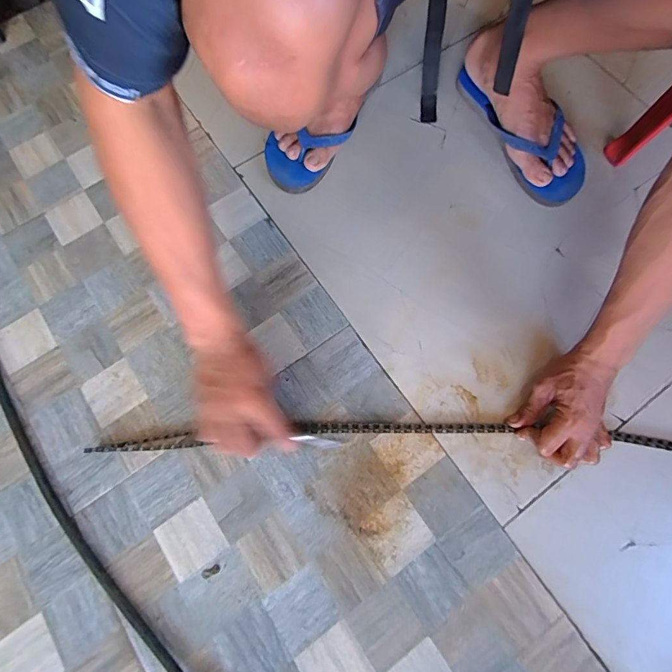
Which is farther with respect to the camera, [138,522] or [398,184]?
[398,184]

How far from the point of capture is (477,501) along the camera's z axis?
1.565 feet

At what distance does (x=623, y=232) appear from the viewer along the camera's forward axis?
571 millimetres

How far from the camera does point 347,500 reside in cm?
48.2

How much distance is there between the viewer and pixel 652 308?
400 millimetres

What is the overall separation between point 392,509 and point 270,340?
253mm

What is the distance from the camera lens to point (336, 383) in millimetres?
519

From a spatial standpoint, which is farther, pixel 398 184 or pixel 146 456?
pixel 398 184

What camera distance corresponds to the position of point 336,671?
17.22 inches

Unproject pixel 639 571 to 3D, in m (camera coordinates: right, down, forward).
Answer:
(0.340, 0.263, 0.465)

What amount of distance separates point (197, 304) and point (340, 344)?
0.198 m

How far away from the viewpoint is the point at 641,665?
44.0cm

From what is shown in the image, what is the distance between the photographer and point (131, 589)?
45.9 centimetres

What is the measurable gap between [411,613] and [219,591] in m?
0.210

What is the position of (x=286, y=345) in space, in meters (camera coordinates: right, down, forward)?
(-0.065, 0.012, 0.532)

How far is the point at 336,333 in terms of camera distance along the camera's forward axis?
53.6 centimetres

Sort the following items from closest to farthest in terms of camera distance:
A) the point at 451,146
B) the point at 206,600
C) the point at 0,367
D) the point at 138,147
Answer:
the point at 138,147
the point at 206,600
the point at 0,367
the point at 451,146

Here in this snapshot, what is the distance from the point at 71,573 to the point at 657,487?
697 millimetres

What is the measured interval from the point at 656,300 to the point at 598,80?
1.454 feet

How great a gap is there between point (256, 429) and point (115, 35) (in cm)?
34.2

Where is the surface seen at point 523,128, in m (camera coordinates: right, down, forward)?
(0.260, -0.288, 0.551)

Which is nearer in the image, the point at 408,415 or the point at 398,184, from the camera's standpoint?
the point at 408,415

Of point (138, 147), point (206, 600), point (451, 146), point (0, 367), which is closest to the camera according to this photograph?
point (138, 147)
